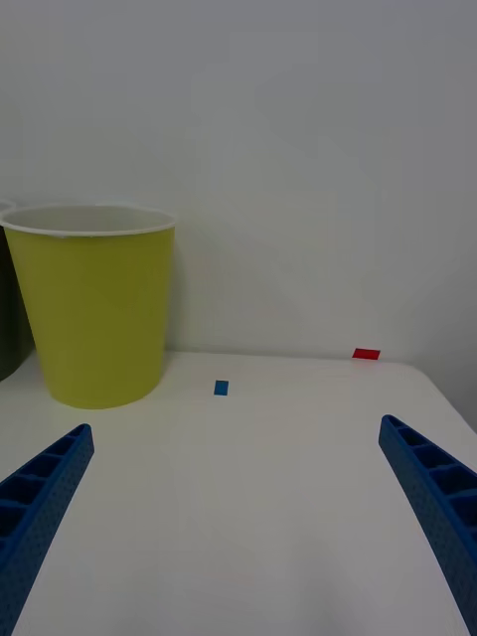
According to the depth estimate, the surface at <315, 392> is 53.9 centimetres from the camera.
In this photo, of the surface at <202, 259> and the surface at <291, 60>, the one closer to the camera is the surface at <291, 60>.
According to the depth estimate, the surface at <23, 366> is 60.4 centimetres from the camera.
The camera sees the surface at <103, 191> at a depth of 56.5 centimetres.
